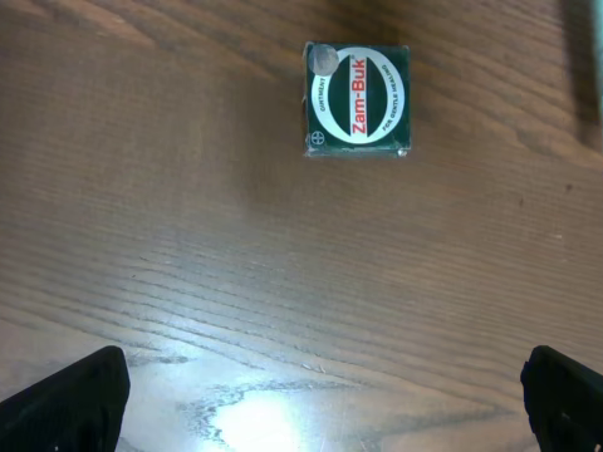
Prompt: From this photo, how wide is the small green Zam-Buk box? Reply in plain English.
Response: About 6.1 cm.

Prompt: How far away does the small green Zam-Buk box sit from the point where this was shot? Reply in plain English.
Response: The small green Zam-Buk box sits about 23.8 cm away.

